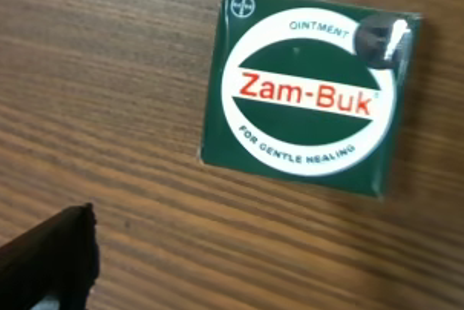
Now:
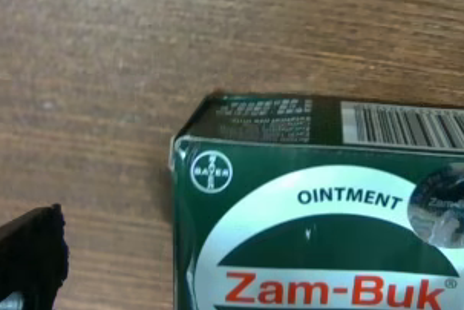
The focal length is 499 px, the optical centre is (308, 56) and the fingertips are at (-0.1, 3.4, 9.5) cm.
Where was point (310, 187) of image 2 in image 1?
[297, 20]
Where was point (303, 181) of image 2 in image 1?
[294, 15]
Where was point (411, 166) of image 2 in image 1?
[356, 12]
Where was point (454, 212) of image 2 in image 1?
[379, 44]
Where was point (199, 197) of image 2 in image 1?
[233, 19]
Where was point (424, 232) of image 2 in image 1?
[362, 56]
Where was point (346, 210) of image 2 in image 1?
[316, 36]
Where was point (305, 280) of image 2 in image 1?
[288, 83]
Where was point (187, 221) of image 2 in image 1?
[224, 34]
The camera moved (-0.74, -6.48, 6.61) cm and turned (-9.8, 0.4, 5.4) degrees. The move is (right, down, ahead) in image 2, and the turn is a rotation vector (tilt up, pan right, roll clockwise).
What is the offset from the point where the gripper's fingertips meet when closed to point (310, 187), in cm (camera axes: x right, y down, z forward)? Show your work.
Match in image 1: (297, 20)
Lens distortion: small
With the camera's turn undone = (297, 20) rotated by (9.8, -0.4, -5.4) degrees = (286, -66)
Parallax in y = -66 − 187 = -253 px
Pixels from centre = -66 − 56 = -122 px
Depth = (focal length × move down − pixels from centre × move ahead) / parallax = (499 × (-6.48) − (-122) × 6.61) / (-253) = (-3233.52 − (-806.42)) / (-253) = -2427.1 / (-253) = 9.6 cm
Right of the camera = (x − centre x) × depth / focal length = (310 − 308) × 9.6 / 499 = 0.0 cm
Down from the camera = (y − centre y) × depth / focal length = (187 − 56) × 9.6 / 499 = 2.5 cm
From the fingertips = (right, down, depth) − fingertips = (0.0, 2.5, 9.6) − (-0.1, 3.4, 9.5) = (0.1, -0.9, 0.1) cm
Is that point where the fingertips would close? yes
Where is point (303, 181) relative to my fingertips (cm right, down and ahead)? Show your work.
Match in image 1: (294, 15)
Lens distortion: small
With the camera's turn undone = (294, 15) rotated by (9.8, -0.4, -5.4) degrees = (282, -71)
Parallax in y = -71 − 181 = -252 px
Pixels from centre = -71 − 56 = -127 px
Depth = (focal length × move down − pixels from centre × move ahead) / parallax = (499 × (-6.48) − (-127) × 6.61) / (-252) = (-3233.52 − (-839.47)) / (-252) = -2394.05 / (-252) = 9.5 cm
Right of the camera = (x − centre x) × depth / focal length = (303 − 308) × 9.5 / 499 = -0.1 cm
Down from the camera = (y − centre y) × depth / focal length = (181 − 56) × 9.5 / 499 = 2.4 cm
From the fingertips = (right, down, depth) − fingertips = (-0.1, 2.4, 9.5) − (-0.1, 3.4, 9.5) = (0.0, -1.0, 0.0) cm
Is that point where the fingertips would close? yes
